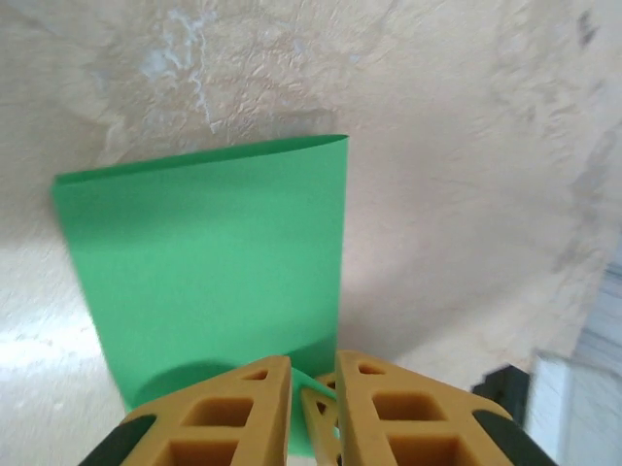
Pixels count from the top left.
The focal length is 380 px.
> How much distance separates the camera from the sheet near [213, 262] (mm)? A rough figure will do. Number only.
136
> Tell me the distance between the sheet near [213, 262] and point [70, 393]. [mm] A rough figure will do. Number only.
61
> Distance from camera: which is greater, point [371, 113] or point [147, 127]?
point [371, 113]
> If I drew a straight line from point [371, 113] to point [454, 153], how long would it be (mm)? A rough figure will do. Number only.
72
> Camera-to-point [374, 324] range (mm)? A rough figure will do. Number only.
214
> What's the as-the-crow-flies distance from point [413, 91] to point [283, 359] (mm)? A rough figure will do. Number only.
137
